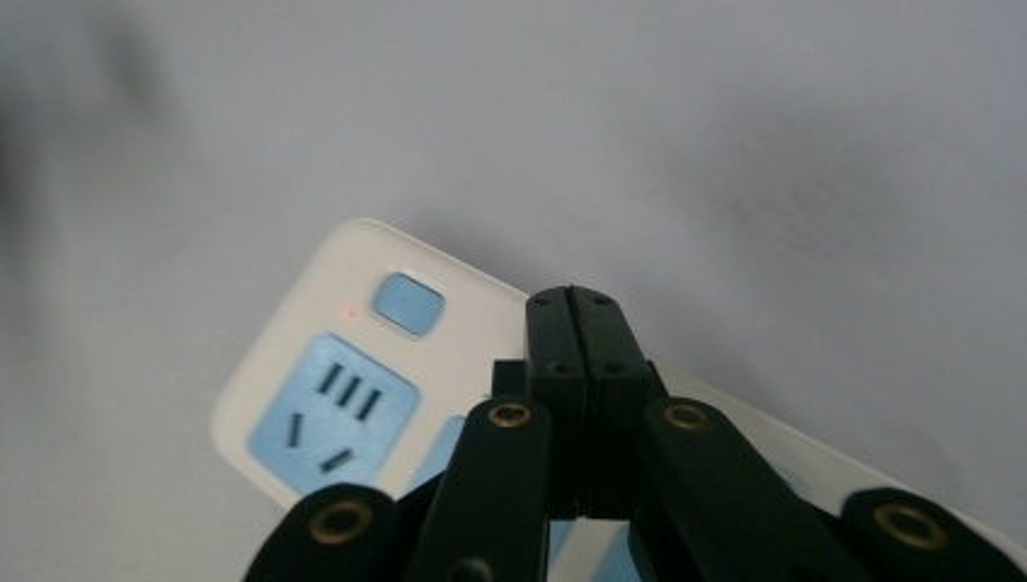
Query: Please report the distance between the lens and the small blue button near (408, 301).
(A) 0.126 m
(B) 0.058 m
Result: A
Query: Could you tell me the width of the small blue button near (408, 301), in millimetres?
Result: 11 mm.
